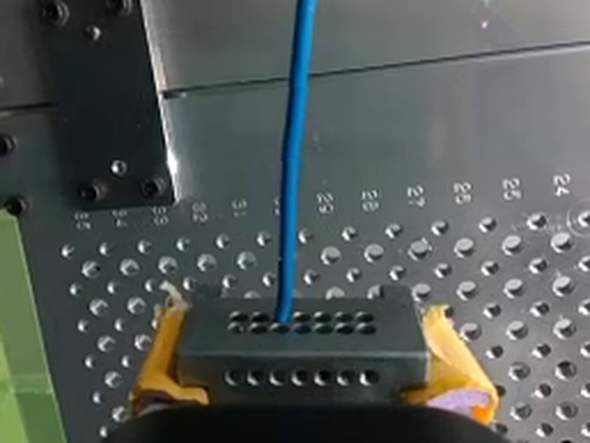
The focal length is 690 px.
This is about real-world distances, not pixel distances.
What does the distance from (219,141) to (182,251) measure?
57 mm

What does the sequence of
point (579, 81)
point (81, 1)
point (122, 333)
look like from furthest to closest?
point (122, 333)
point (81, 1)
point (579, 81)

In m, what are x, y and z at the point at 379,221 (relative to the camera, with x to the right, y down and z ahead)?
(0.038, 0.000, 0.309)

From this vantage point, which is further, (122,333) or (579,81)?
(122,333)

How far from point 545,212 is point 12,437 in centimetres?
29.9

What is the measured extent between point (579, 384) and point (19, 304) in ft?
0.90

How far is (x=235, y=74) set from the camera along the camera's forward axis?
0.993 feet

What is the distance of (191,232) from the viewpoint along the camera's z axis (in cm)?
32.6

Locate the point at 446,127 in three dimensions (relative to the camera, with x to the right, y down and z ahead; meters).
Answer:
(0.064, -0.040, 0.293)

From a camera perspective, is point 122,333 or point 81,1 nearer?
point 81,1

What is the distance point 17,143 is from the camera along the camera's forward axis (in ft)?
1.08

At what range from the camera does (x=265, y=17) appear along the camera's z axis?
0.966 ft

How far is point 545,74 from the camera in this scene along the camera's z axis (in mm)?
281

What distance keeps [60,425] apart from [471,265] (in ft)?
0.76

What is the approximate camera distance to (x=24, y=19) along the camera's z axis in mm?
313

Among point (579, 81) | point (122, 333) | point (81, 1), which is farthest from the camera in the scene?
point (122, 333)

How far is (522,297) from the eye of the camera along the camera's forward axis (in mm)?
306

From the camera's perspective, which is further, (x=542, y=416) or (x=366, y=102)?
(x=542, y=416)

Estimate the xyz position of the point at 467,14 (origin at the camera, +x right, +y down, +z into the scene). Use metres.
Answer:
(0.069, -0.083, 0.280)

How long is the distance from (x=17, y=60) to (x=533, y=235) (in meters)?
0.24

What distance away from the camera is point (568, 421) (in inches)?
12.49

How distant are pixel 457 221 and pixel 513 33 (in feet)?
0.26

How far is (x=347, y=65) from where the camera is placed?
0.29 metres
